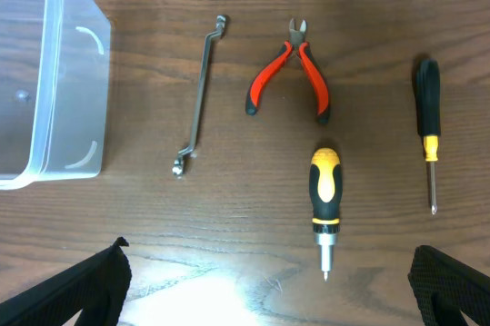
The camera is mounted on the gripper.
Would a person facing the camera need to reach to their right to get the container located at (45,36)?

yes

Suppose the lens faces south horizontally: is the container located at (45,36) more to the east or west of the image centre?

east

